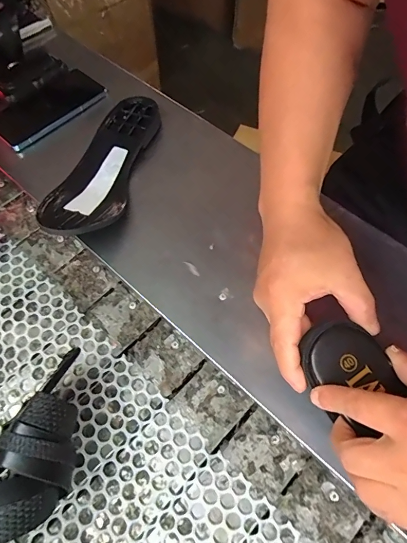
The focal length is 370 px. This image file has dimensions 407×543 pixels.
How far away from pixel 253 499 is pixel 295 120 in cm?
32.5

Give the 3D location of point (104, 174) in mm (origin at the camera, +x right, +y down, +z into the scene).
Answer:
(-125, -121, 462)

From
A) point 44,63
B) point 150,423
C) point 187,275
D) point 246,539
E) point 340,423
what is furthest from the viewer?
point 44,63

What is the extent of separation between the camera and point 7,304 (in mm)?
412

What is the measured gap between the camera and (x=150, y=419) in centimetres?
35.4

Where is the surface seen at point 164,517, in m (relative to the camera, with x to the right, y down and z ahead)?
(-0.034, 0.210, 0.315)

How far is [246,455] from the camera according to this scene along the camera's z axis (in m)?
0.339

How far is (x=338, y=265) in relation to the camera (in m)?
0.279

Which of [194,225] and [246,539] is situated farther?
[194,225]

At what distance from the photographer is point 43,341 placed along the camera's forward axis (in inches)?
15.35

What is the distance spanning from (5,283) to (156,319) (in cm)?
18.1

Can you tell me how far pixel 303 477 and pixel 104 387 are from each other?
0.204 meters

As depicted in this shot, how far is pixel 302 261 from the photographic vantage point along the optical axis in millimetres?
277

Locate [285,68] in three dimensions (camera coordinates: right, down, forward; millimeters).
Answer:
(69, -170, 308)

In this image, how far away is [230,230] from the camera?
0.426 m

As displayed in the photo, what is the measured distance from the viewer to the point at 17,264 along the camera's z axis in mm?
437

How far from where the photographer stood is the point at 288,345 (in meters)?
0.277

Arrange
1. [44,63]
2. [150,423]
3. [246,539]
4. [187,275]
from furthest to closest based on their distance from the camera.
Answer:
1. [44,63]
2. [187,275]
3. [150,423]
4. [246,539]

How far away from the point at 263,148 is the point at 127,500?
0.334 metres

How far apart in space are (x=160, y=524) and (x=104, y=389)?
5.00 inches

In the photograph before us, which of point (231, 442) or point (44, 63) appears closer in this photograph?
point (231, 442)

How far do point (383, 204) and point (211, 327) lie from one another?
27.8 centimetres

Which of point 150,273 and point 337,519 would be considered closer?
point 337,519
